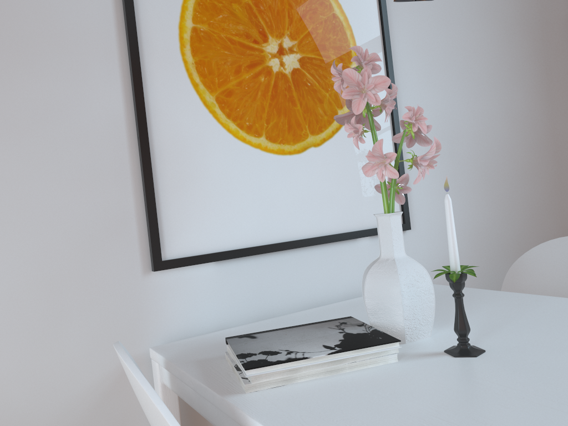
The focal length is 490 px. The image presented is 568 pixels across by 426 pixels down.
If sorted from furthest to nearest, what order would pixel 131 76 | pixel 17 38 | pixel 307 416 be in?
pixel 131 76, pixel 17 38, pixel 307 416

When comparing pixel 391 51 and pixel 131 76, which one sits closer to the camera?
pixel 131 76

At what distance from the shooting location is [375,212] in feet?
4.72

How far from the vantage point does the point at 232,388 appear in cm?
77

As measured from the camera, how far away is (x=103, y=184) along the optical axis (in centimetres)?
107

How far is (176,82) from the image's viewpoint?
3.80 ft

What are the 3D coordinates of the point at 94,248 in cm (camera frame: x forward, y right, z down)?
(106, -38, 9)

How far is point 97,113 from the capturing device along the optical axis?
3.53 feet

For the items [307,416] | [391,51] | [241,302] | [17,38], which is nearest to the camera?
[307,416]

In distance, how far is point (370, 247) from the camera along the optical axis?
4.72 feet

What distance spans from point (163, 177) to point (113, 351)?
0.40m

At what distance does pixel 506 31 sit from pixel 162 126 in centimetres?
139

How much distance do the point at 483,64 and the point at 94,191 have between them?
140cm

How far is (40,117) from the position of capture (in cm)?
102

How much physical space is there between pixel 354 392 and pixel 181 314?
55cm

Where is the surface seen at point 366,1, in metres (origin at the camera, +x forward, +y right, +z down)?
(1.47, 0.29, -0.61)

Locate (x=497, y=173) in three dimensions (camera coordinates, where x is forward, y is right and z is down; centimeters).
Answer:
(174, 81, -12)

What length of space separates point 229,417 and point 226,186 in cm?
60

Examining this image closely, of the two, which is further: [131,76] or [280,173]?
[280,173]

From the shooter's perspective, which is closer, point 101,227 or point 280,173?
point 101,227

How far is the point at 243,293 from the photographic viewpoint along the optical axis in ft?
4.03

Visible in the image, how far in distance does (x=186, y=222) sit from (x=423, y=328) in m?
0.57

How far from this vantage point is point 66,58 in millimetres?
1051
